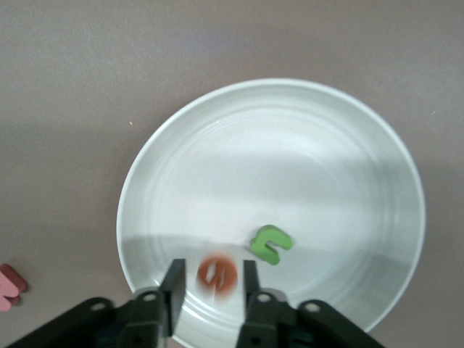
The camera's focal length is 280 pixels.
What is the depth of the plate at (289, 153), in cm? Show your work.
Real size ≈ 19.4 cm
Opposite edges: (116, 229), (422, 193)
Size in pixels = √((422 − 116)² + (229 − 193)²) = 308 px
Distance from the camera = focal length × real size / size in pixels = 280 × 19.4 / 308 = 17.6 cm
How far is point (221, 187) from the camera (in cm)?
19.3
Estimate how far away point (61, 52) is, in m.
0.18
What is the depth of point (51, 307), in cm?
21.7
